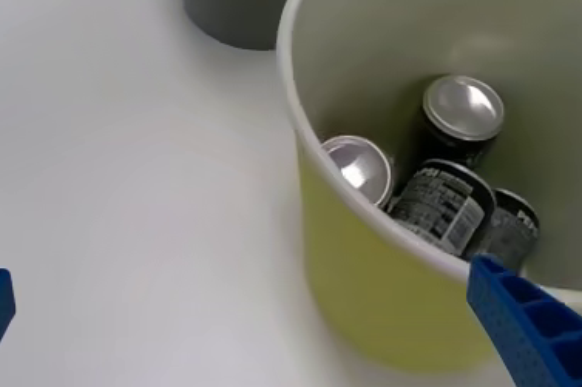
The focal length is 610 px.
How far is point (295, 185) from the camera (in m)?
0.468
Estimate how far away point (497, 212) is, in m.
0.390
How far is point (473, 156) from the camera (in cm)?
38.0
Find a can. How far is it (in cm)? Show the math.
Pixel: (463, 119)
Edges: (415, 122), (485, 149)
Size in pixels = √((485 - 415)² + (149 - 122)²) = 75 px
Real size ≈ 4.5 cm
Depth = focal length · real size / size in pixels = 610 · 4.5 / 75 = 36.6 cm
